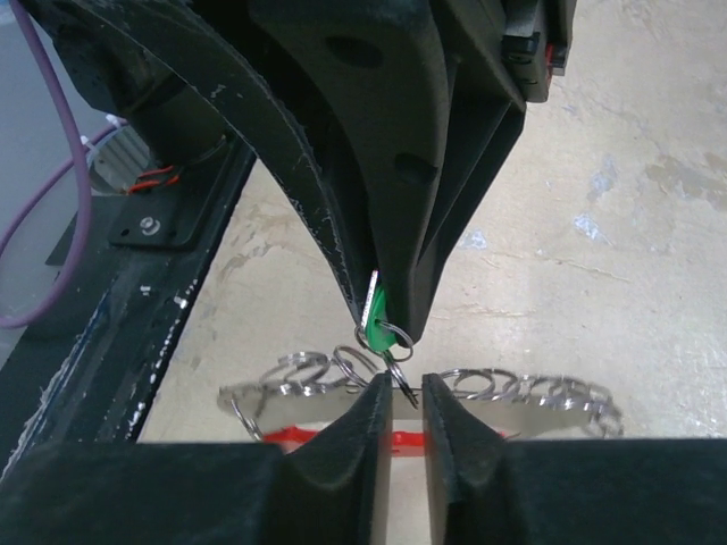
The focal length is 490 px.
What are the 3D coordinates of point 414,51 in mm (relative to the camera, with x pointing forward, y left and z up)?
(62, -6, 28)

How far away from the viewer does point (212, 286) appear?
0.346 meters

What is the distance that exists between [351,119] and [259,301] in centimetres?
25.6

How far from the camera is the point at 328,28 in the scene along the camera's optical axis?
62 millimetres

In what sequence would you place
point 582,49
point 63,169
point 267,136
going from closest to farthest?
1. point 267,136
2. point 582,49
3. point 63,169

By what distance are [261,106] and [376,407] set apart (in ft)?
0.221

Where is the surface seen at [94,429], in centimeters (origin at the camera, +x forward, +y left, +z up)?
(30.5, 15.8, -9.3)

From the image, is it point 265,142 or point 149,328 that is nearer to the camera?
point 265,142

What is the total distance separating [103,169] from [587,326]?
0.401 meters

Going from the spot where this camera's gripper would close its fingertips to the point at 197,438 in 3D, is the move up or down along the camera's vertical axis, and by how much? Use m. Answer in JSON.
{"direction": "down", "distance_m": 0.057}

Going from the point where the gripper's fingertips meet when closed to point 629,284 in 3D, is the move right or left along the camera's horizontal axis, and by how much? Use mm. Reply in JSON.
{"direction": "right", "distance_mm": 139}

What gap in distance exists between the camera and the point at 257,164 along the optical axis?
0.404m

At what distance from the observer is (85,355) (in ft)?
1.101

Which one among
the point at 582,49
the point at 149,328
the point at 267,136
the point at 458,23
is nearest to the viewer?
the point at 458,23

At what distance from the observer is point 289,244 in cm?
34.8

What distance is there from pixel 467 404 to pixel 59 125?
46.3cm

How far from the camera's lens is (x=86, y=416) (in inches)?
12.26

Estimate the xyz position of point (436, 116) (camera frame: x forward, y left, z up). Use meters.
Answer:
(0.077, -0.012, 0.025)

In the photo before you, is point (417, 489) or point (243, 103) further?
point (417, 489)

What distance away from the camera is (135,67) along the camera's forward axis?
0.314 meters

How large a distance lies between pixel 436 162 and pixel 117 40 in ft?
0.931

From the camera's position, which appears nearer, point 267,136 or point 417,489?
point 267,136

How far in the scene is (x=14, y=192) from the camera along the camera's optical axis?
45.1 centimetres

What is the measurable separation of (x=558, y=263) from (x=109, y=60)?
29.2 centimetres

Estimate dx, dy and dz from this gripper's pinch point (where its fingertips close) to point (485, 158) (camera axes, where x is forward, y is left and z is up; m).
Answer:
(-0.007, -0.022, 0.070)

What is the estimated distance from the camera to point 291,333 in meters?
0.309

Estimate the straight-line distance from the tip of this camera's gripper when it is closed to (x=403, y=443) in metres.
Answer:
0.111
